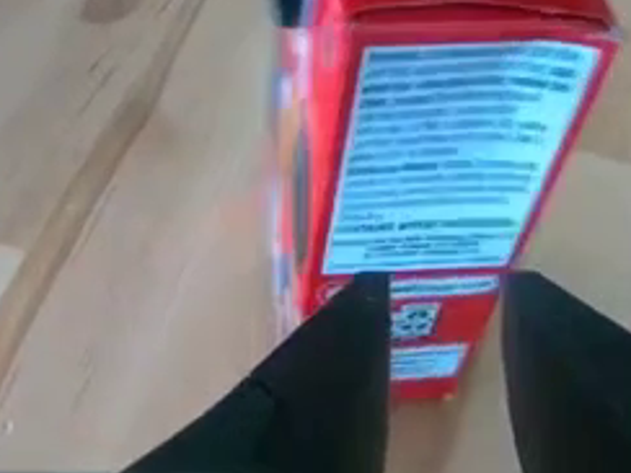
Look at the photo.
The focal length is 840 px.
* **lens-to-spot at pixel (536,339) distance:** 8.8 cm
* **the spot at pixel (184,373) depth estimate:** 21.4 cm
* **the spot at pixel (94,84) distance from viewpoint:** 27.1 cm
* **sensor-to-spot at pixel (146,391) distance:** 21.1 cm
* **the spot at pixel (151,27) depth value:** 29.0 cm
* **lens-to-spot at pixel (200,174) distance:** 25.2 cm
